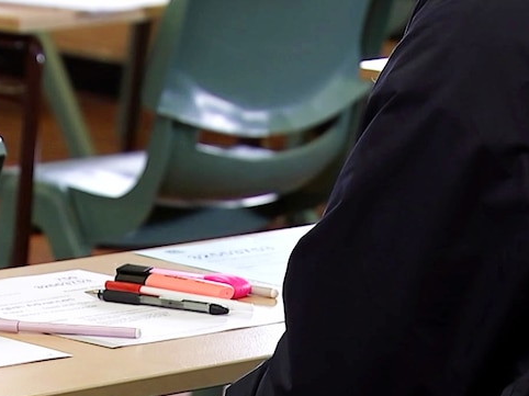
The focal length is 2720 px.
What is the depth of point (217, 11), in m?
3.612
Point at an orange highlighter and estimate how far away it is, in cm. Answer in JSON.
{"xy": [179, 284], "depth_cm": 234.4}
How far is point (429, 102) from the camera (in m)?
1.988
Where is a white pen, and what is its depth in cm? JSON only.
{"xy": [47, 328], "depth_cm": 220.6}
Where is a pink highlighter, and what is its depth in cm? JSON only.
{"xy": [148, 271], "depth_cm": 236.5}
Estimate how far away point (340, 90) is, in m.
3.850
